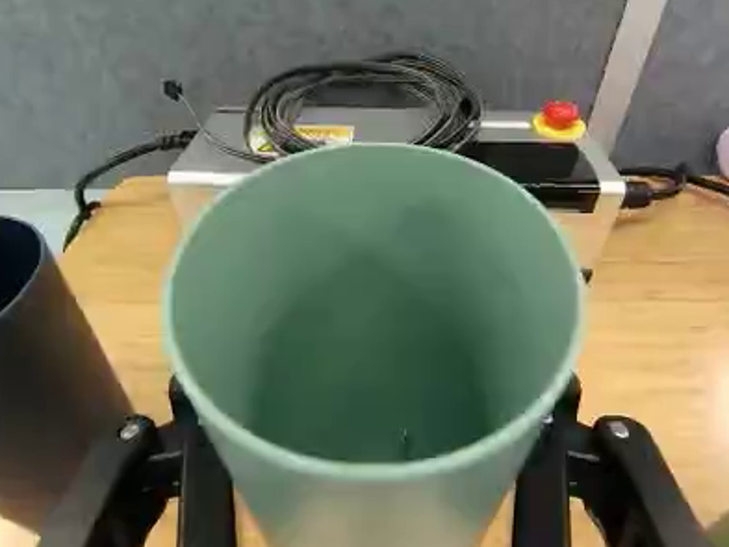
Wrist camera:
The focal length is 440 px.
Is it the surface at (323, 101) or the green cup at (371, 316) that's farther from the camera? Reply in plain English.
Checking the surface at (323, 101) against the green cup at (371, 316), the farther from the camera turns out to be the surface at (323, 101).

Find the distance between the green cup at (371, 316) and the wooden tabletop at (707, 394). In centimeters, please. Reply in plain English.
The straight-line distance between the green cup at (371, 316) and the wooden tabletop at (707, 394) is 29.9 centimeters.

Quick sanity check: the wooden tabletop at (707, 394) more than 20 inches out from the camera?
no

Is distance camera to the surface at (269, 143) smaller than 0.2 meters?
no

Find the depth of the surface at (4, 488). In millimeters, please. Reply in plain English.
Seen from the camera, the surface at (4, 488) lies at a depth of 201 millimeters.

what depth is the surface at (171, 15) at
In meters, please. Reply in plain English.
The camera is separated from the surface at (171, 15) by 0.433 meters.

